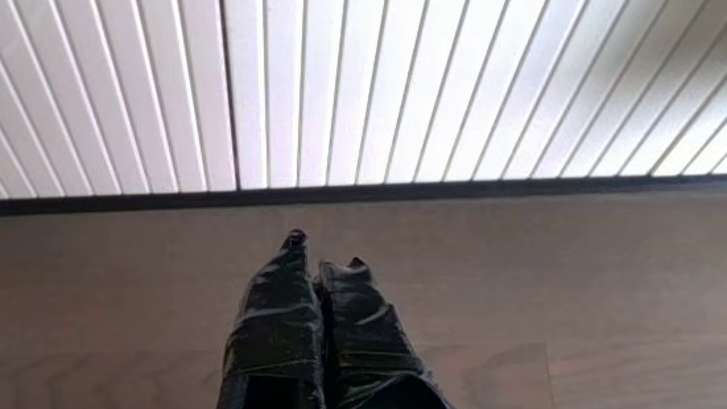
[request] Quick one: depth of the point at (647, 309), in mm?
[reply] approx. 734 mm
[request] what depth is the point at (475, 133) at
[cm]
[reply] approx. 60.6 cm
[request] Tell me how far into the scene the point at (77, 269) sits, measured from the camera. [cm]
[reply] approx. 72.6 cm
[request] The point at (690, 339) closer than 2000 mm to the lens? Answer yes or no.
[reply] yes
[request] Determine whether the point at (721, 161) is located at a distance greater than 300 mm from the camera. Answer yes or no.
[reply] yes
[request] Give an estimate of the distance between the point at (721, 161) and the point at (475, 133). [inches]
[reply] approx. 7.2 in
